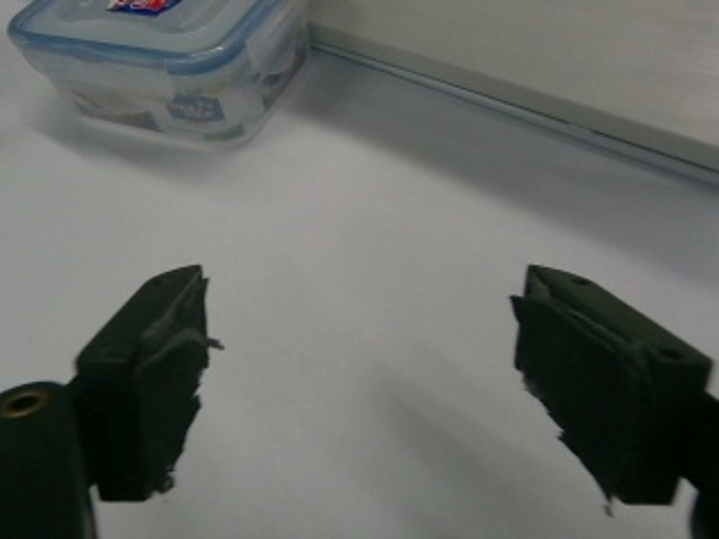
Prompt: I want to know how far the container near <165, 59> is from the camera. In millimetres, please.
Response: It's about 176 millimetres away.

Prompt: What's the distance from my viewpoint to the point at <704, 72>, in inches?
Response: Depth: 7.5 inches.

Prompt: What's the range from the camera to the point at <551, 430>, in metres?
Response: The depth is 0.141 metres.

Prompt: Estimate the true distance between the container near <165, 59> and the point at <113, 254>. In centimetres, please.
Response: Around 7.9 centimetres, point to point.

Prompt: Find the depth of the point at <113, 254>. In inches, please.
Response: 7.5 inches or so.

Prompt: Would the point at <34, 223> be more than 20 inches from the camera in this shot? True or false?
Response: false

